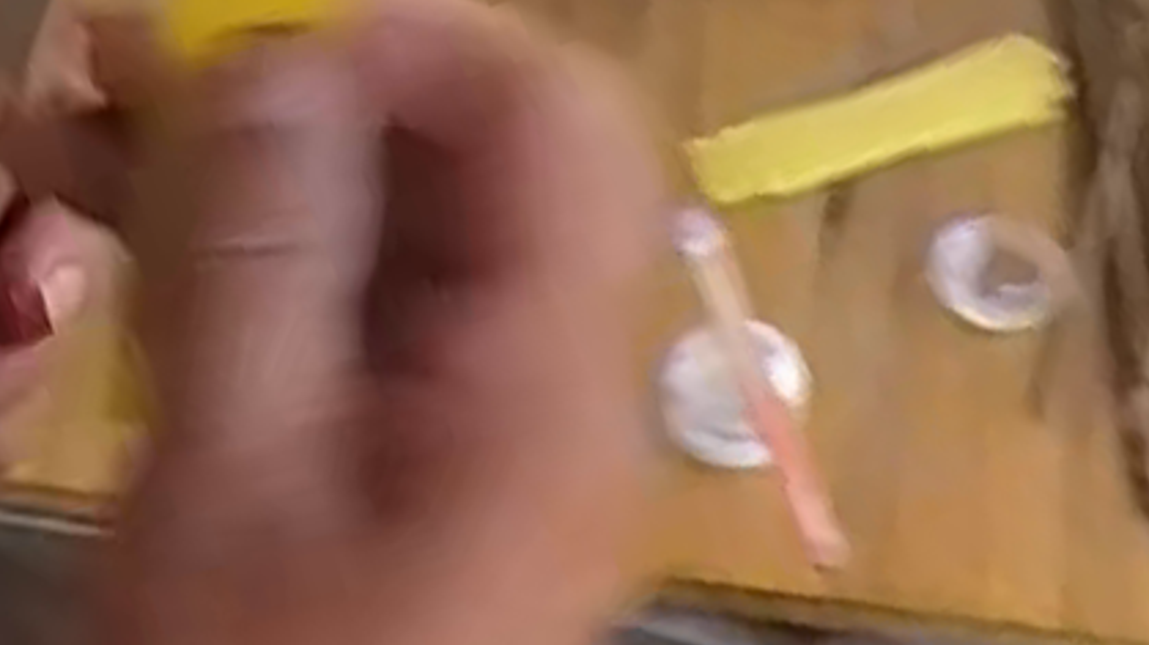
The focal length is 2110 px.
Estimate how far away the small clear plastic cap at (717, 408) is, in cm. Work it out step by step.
Edge pixels: (657, 390), (811, 390)
True span ≈ 4.2 cm
Span in the image = 811 − 657 = 154 px
Depth = focal length × true span / span in the image = 2110 × 4.2 / 154 = 57.5 cm
